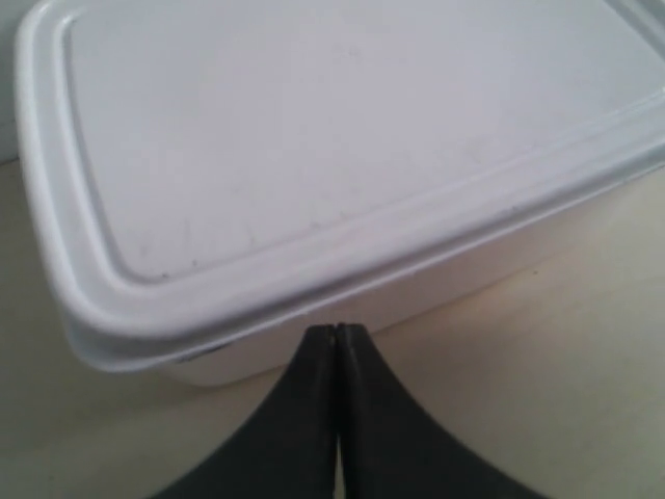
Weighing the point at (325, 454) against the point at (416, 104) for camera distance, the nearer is the point at (325, 454).
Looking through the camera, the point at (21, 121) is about 134 millimetres away.
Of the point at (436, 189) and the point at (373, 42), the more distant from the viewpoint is the point at (373, 42).
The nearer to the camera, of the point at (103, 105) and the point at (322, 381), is the point at (322, 381).
